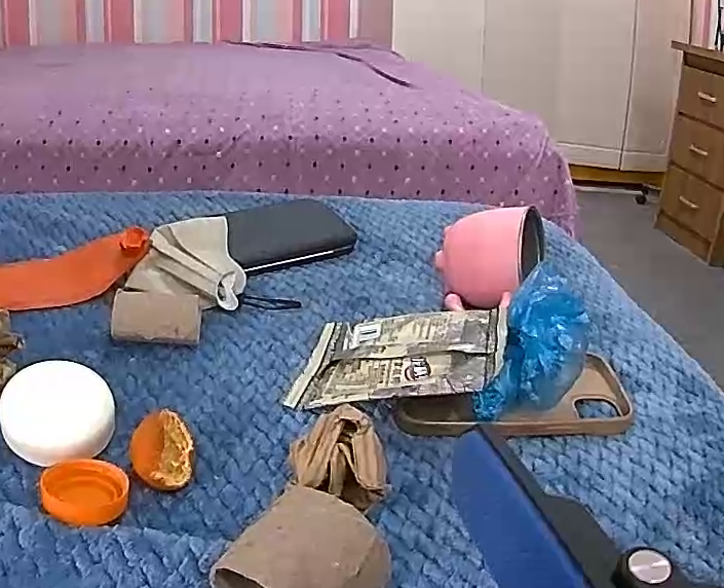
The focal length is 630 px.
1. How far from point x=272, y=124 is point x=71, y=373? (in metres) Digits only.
0.900
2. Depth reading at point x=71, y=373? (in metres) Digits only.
0.302
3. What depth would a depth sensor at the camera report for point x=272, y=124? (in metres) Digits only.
1.130
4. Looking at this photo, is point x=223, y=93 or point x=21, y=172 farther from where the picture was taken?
point x=223, y=93
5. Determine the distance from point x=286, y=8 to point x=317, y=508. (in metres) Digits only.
2.984
